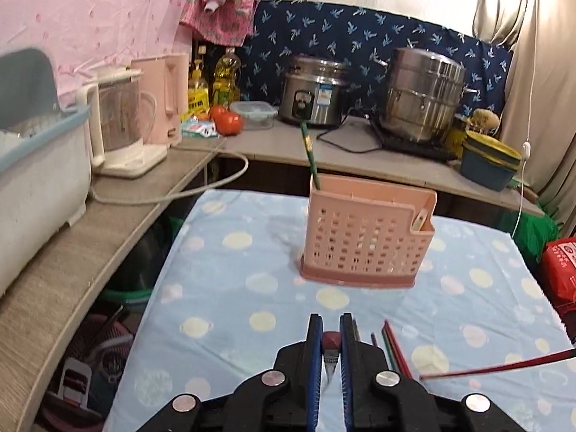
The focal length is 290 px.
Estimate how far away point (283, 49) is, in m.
1.04
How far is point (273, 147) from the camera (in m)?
0.79
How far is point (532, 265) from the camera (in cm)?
101.3
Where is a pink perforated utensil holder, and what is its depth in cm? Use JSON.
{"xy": [363, 240], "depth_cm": 39.9}
